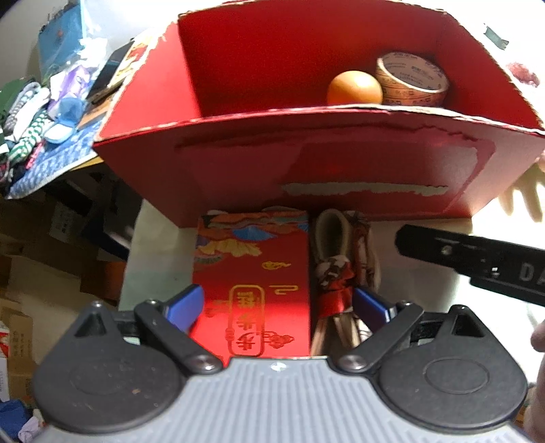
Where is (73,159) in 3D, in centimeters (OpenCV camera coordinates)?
(-36.6, -12.3, 32.3)

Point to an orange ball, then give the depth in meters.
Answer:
(354,89), 0.199 meters

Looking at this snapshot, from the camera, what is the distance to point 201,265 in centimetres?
16.8

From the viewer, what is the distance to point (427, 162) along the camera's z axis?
4.92 inches

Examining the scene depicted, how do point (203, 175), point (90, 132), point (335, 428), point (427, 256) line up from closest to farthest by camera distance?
point (335, 428) < point (203, 175) < point (427, 256) < point (90, 132)

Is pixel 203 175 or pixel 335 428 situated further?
pixel 203 175

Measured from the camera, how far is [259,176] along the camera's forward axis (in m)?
0.144

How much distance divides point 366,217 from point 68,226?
118.9cm

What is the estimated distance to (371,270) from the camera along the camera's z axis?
164mm

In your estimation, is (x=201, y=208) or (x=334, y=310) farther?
(x=201, y=208)

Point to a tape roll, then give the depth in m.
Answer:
(412, 80), 0.238 m

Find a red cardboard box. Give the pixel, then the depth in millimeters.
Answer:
(341, 164), 132 millimeters

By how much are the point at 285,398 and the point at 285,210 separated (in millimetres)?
141

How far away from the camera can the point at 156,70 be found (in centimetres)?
16.4

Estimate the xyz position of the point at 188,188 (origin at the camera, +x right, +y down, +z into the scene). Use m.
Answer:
(-0.060, -0.027, 0.157)

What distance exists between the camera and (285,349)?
0.143m

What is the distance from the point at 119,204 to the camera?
715 mm

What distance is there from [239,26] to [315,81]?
111 mm

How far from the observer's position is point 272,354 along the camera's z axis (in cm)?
14.3

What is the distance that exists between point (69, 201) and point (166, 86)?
912mm
